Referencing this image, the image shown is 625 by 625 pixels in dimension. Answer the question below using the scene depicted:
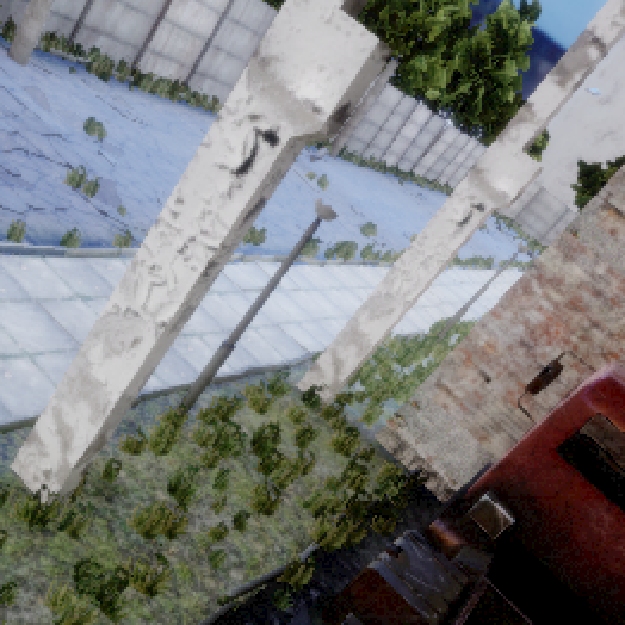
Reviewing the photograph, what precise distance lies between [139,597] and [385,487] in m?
5.82

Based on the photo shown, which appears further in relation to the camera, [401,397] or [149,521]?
[401,397]

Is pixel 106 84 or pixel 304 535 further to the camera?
pixel 106 84

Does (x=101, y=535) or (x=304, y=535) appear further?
(x=304, y=535)

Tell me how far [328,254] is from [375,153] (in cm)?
2510

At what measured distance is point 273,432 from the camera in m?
11.4

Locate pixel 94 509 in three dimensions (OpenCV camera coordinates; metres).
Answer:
(-2.25, 2.02, 7.44)

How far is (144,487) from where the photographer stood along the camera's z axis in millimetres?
8296

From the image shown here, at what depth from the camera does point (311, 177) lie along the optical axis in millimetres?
30500

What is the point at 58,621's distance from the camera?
18.9ft

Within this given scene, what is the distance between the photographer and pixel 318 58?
5.82 meters

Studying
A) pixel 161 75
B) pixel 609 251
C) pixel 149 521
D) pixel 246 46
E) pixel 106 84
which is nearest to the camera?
pixel 149 521

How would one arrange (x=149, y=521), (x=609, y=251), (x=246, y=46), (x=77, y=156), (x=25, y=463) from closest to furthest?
(x=25, y=463), (x=149, y=521), (x=609, y=251), (x=77, y=156), (x=246, y=46)

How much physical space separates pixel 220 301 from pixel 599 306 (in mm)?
6300

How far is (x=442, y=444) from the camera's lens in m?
13.4

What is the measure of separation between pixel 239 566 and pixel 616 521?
4.15 metres

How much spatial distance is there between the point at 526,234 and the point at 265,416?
63.5 m

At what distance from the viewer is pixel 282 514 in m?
9.75

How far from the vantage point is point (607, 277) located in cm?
1250

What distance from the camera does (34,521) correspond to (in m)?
6.68

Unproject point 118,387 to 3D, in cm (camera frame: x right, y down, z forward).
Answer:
(-173, 66, 660)

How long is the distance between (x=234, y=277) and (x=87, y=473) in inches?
355

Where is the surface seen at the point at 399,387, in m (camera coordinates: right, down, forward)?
(1.70, 1.63, 16.18)
